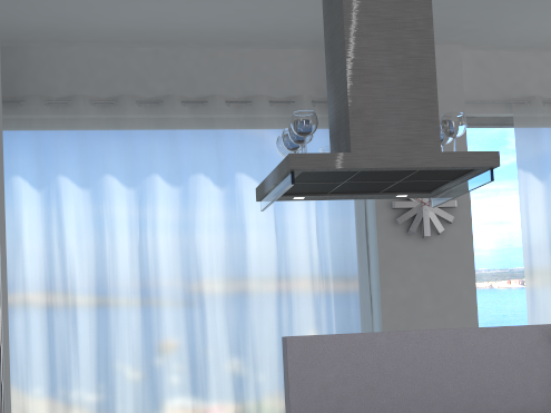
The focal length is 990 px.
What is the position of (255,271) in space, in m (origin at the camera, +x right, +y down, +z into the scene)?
(-0.15, 0.47, 7.19)

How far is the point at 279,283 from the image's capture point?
7.17 m

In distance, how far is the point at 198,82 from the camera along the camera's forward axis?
7380mm

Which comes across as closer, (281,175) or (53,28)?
(281,175)

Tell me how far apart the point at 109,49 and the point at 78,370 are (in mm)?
2328

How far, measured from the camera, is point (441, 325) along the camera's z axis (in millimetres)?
7284

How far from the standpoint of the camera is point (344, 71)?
14.7ft

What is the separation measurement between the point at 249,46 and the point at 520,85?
85.5 inches

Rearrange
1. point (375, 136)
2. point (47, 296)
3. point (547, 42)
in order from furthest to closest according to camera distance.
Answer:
point (547, 42) > point (47, 296) > point (375, 136)

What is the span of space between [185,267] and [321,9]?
2.02 m

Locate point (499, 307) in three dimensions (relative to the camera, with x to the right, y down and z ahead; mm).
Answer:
(1754, 793, 7680)

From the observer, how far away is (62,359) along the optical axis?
6831 mm

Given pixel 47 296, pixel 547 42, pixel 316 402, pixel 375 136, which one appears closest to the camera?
pixel 316 402

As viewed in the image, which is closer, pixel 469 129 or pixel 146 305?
pixel 146 305

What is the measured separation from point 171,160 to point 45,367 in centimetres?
171

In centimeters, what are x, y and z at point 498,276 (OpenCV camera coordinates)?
(175, 55, 772)

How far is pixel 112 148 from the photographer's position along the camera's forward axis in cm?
714

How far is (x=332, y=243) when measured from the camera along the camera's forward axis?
7346 millimetres

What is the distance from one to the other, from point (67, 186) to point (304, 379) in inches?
134

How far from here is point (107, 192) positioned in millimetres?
7090

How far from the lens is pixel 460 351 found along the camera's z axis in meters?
4.29

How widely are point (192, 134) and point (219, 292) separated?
3.86 ft

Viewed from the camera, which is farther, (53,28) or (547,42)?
(547,42)
